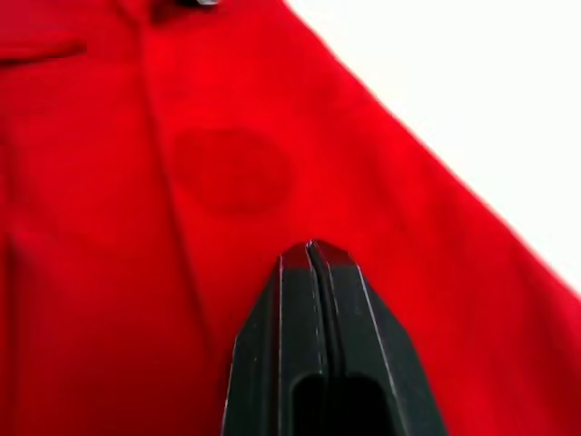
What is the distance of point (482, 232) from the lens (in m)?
0.104

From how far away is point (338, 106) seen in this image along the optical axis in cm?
13.5

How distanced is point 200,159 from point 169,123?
0.020 metres

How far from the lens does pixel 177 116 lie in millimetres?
124

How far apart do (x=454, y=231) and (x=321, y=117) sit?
6.1 centimetres

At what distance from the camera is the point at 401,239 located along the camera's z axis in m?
0.105

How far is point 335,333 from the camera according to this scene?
0.197 ft

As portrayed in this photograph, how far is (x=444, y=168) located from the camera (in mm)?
119

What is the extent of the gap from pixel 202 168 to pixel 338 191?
0.043 meters

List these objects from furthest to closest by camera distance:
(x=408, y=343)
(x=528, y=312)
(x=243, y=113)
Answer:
(x=243, y=113) > (x=528, y=312) > (x=408, y=343)

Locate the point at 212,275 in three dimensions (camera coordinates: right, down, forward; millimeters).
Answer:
(-20, 15, 91)

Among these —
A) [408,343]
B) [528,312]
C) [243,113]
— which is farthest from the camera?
[243,113]

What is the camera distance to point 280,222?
10.5 centimetres

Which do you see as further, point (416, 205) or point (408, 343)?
point (416, 205)

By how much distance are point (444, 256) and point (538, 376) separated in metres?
0.035

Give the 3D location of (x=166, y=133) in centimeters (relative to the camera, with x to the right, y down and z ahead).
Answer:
(-4.1, -2.7, 11.9)

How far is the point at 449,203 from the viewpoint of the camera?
0.364ft

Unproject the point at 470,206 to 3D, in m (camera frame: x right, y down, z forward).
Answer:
(0.056, -0.003, 0.109)

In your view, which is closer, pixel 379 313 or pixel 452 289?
pixel 379 313

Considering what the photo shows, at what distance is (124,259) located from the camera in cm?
9.3

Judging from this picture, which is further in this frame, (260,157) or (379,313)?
(260,157)

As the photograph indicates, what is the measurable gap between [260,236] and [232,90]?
0.066 meters

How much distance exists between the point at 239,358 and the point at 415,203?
7.5 cm
